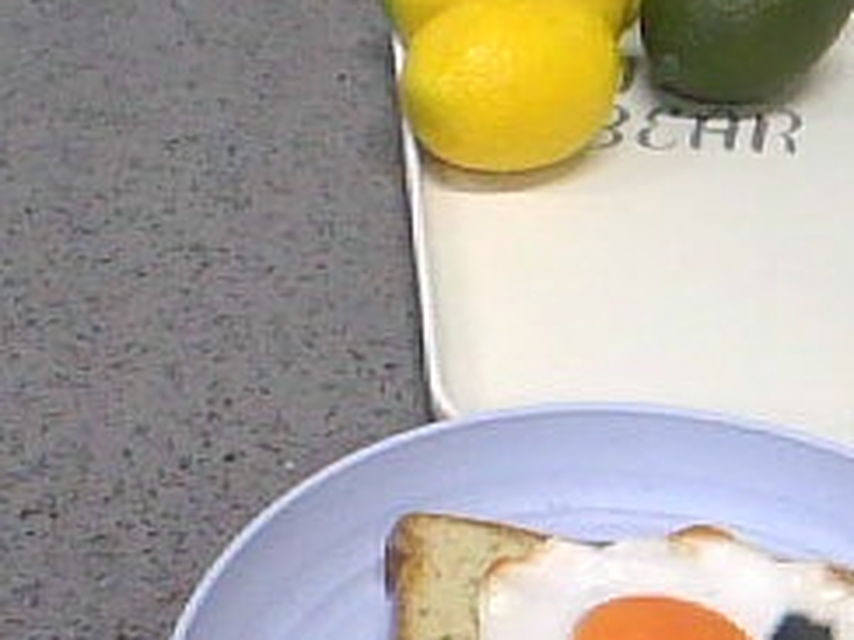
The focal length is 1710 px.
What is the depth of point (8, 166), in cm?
56.0
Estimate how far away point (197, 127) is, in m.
0.587
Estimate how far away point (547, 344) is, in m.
0.500
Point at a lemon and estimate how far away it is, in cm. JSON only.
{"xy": [512, 75], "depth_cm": 53.6}
